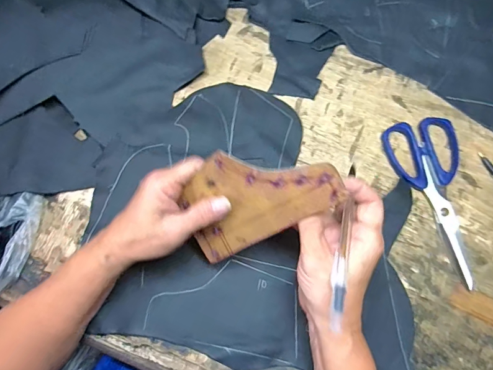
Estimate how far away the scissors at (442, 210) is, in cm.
38.3
